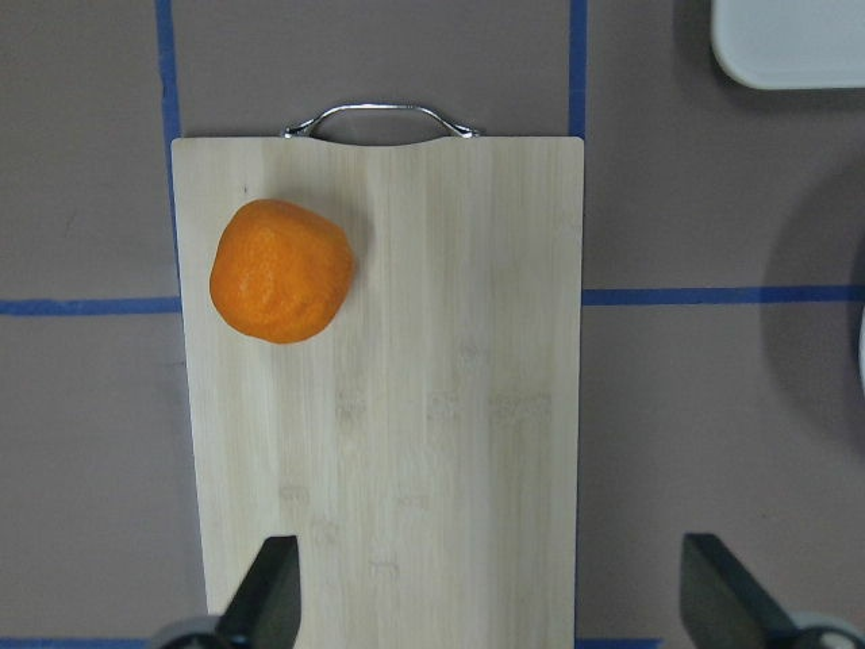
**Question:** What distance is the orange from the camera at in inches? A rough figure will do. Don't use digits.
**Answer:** Twelve inches.

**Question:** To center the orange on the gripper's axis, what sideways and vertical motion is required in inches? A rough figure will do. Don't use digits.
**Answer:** Three inches left / three inches up.

